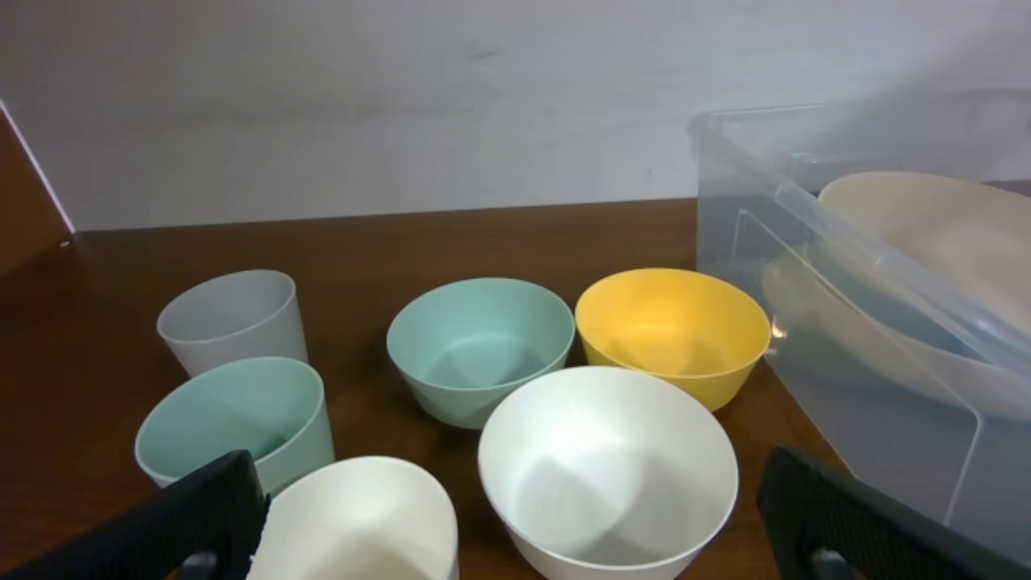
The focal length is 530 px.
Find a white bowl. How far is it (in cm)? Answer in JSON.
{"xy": [609, 464], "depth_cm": 28.2}
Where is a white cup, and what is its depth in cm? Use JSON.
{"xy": [205, 313], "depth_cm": 32.6}
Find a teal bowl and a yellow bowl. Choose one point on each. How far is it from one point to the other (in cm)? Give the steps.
Teal bowl: at (480, 335), depth ≈ 39.3 cm
Yellow bowl: at (670, 324), depth ≈ 39.0 cm
Gap in the image plane ≈ 14.2 cm
Depth gap = 39.3 − 39.0 = 0.3 cm
Distance = √(gap in the image plane² + depth gap²) = √(14.2² + 0.3²) = 14.2 cm
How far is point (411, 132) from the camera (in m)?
0.578
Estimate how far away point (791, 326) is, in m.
0.323
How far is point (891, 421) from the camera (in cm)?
24.9
